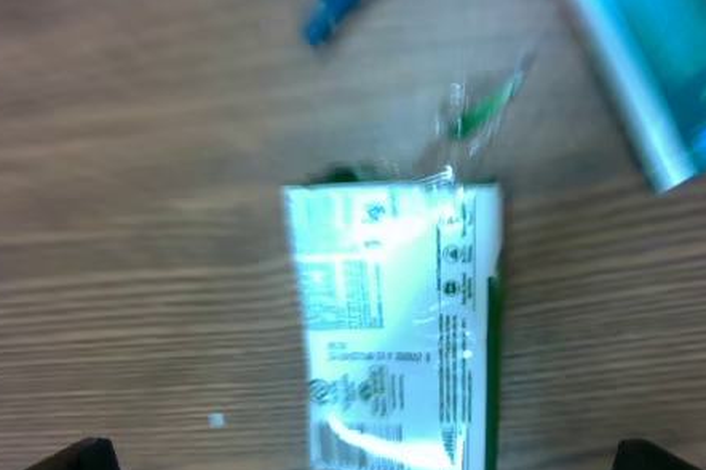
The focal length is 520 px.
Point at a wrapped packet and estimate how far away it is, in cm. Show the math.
Position in the image: (395, 326)
Endpoints: (293, 259), (499, 276)
Span in the image = sqrt((499 - 293)**2 + (276 - 259)**2) = 207 px
True span ~ 5.8 cm
Depth = focal length * true span / span in the image = 520 * 5.8 / 207 = 14.6 cm
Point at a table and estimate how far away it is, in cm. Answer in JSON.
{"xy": [90, 234], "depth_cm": 18.9}
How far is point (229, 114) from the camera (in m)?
0.171
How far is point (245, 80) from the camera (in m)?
0.168
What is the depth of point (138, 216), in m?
0.184
